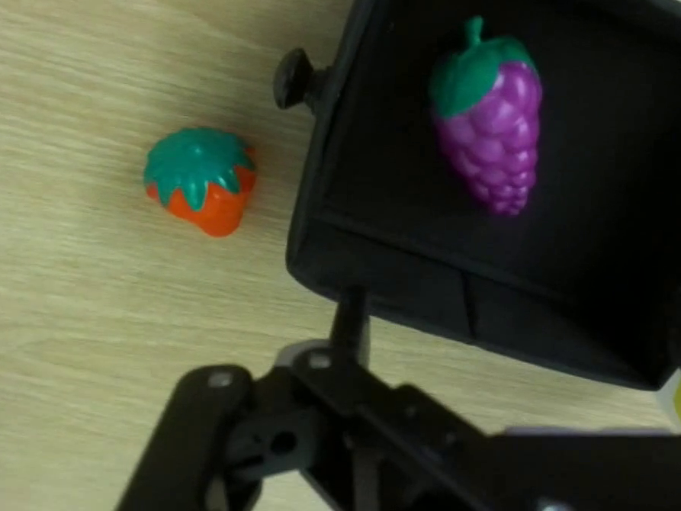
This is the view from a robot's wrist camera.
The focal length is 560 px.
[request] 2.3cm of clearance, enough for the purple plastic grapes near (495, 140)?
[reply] No.
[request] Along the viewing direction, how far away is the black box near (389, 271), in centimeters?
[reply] 23.0cm.
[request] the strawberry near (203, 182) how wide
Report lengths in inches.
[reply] 1.7in.
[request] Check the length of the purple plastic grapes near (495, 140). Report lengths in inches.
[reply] 2.4in.
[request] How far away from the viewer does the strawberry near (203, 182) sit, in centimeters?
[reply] 22.1cm.
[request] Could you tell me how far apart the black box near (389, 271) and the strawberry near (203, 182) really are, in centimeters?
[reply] 8.2cm.
